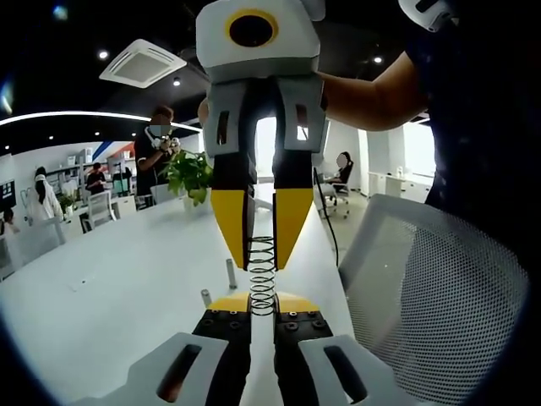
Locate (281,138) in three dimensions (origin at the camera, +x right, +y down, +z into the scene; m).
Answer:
(0.009, -0.043, 0.101)

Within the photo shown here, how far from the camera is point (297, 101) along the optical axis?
10.0cm

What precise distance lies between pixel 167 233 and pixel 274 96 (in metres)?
0.665

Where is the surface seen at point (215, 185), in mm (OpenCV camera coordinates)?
(-30, -15, 102)

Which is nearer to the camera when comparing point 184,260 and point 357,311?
point 357,311

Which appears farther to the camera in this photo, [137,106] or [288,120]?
[137,106]

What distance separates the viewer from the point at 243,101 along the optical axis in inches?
4.14

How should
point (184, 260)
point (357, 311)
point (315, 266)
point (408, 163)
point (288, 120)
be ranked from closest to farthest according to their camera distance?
point (288, 120) → point (357, 311) → point (315, 266) → point (184, 260) → point (408, 163)

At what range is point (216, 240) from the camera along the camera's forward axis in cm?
53.1

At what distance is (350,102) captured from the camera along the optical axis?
0.207m

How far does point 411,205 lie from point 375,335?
0.195 metres

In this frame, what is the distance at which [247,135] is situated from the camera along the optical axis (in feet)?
0.362

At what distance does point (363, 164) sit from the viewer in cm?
452.7

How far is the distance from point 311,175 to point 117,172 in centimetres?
439.8

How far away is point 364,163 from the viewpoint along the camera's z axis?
4460 mm

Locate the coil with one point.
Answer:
[263, 280]

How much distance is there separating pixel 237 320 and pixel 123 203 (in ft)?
11.462

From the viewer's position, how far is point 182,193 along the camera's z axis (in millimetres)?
812
